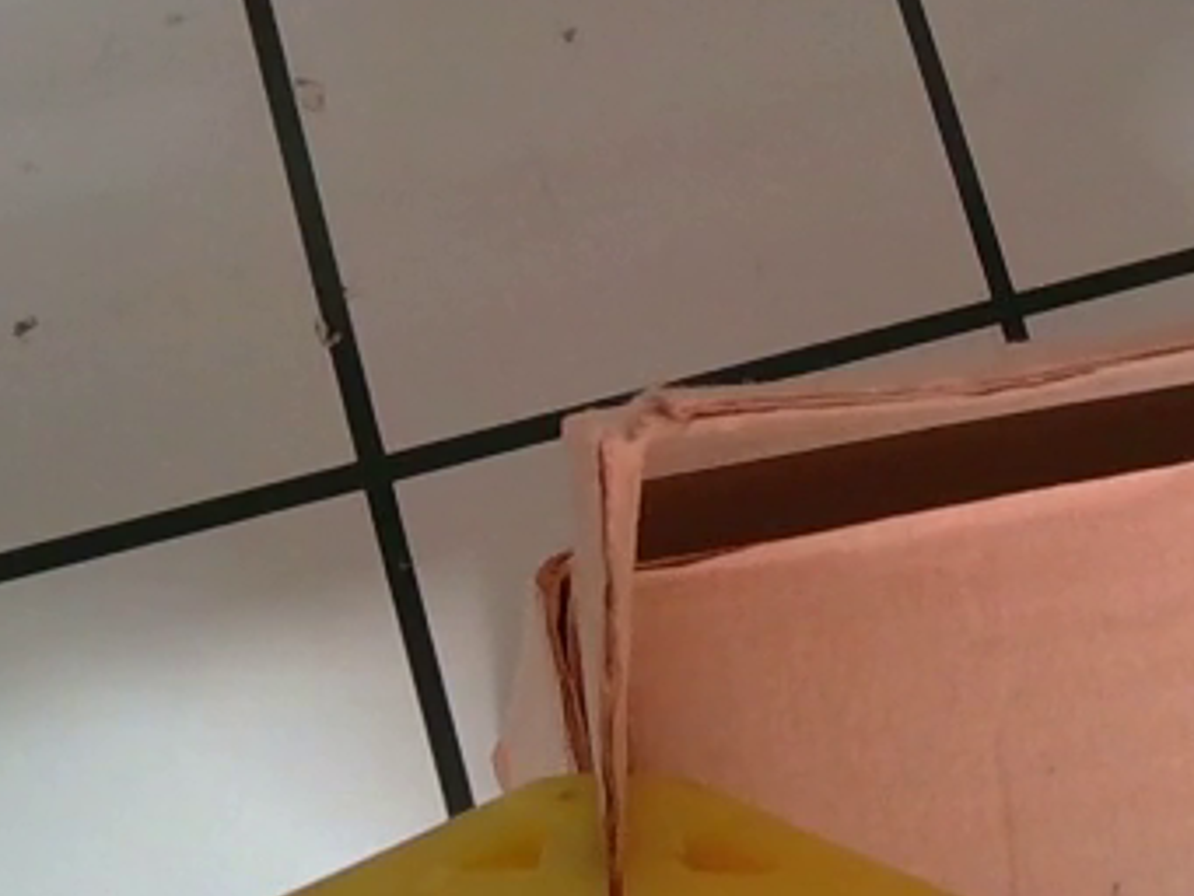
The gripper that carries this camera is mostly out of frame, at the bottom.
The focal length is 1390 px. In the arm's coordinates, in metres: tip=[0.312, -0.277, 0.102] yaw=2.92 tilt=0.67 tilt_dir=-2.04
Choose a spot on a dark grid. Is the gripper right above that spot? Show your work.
Dark grid: at (379, 467)
Spot straight below the gripper: (467, 729)
Offset right in the image ≈ -0.013 m
Offset up in the image ≈ 0.036 m
Image right, in the arm's axes = (cos(yaw), sin(yaw)) = (cos(2.92), sin(2.92)) = (-0.976, 0.220)
Image up, in the arm's axes = (-sin(yaw), cos(yaw)) = (-0.220, -0.976)
Move = offset right * image right + offset up * image up = -0.013 * (-0.976, 0.220) + 0.036 * (-0.220, -0.976) = (0.005, -0.038) m
New position = tip + move = (0.312, -0.277) + (0.005, -0.038) = (0.317, -0.315) m
Distance to move = sqrt(0.005^2 + (-0.038)^2) = 0.038 m
Lined up (within 0.02 m)? 0.038 >= 0.02, so no
